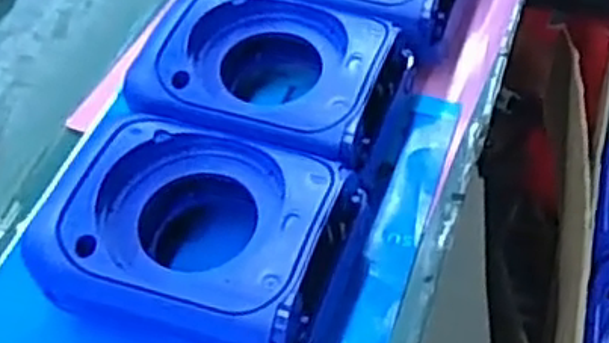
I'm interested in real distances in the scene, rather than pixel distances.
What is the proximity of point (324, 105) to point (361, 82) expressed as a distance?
0.126 feet

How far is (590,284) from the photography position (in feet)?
3.237

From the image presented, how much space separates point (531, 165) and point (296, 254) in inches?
39.12

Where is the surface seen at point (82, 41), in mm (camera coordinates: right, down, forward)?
(-234, -140, 956)

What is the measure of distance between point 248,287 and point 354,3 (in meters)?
0.315

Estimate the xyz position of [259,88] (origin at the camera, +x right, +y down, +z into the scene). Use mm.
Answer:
(-45, -85, 894)

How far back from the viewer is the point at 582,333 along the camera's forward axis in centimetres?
96.0

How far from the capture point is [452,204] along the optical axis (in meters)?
0.784

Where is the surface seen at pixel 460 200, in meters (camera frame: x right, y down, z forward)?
(0.143, 0.026, 0.786)

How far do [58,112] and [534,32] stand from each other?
37.35 inches

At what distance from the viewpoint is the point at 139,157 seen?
0.720 metres

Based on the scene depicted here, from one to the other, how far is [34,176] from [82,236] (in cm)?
19.4

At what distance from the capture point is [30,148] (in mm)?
867

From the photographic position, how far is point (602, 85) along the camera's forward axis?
1.237 meters

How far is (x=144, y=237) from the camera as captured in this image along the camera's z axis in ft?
2.422

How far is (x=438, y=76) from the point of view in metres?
0.876

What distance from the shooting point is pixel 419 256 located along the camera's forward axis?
76.1cm

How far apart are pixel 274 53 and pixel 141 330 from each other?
12.41 inches
